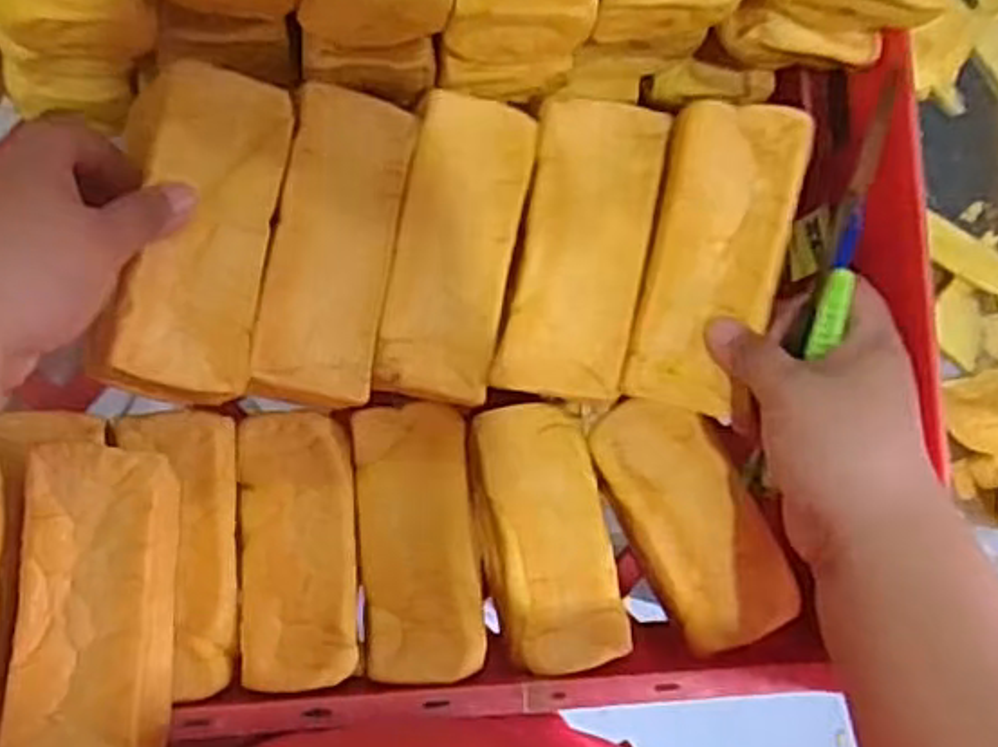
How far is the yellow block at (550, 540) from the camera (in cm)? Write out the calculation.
Edge pixels: (514, 404), (574, 675)
Real span ≈ 14.0 cm
Span in pixels = √((574 − 514)² + (675 − 404)²) = 278 px
Focal length ≈ 1020 px
Distance = focal length × real span ÷ span in pixels = 1020 × 14.0 ÷ 278 = 51.4 cm
